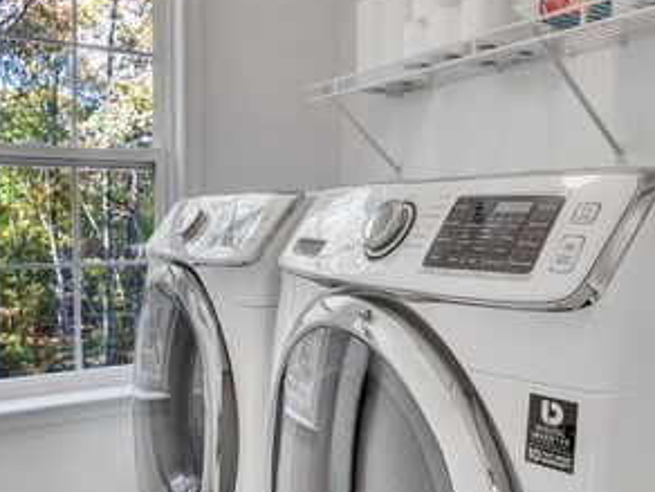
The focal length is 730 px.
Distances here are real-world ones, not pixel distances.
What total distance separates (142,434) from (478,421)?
1342mm

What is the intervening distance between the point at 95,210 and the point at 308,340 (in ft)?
5.03

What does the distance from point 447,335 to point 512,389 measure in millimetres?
112

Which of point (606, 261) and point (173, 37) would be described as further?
point (173, 37)

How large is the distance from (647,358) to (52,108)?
2144 millimetres

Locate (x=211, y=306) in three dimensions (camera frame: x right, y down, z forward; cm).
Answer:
(-24, 12, 153)

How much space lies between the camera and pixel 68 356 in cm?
244

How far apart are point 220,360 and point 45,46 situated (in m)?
1.43

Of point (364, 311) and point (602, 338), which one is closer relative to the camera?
point (602, 338)

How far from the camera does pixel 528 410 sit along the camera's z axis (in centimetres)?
76

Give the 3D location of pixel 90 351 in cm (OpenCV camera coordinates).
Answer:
(-78, 35, 248)

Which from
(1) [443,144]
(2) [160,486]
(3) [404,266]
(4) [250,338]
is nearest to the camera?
(3) [404,266]

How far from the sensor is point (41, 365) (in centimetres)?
241

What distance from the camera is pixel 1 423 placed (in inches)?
87.8

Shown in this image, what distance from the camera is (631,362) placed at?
0.70 meters

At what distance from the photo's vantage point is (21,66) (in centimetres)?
235

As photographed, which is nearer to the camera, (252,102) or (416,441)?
(416,441)

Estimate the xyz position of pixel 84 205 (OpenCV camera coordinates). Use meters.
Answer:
(-0.80, -0.13, 2.46)

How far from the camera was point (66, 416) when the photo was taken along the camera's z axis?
2.33 m

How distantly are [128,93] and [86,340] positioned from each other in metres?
0.85

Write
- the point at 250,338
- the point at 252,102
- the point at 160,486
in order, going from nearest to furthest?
the point at 250,338 → the point at 160,486 → the point at 252,102

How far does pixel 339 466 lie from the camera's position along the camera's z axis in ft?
3.94

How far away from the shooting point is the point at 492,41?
1754mm
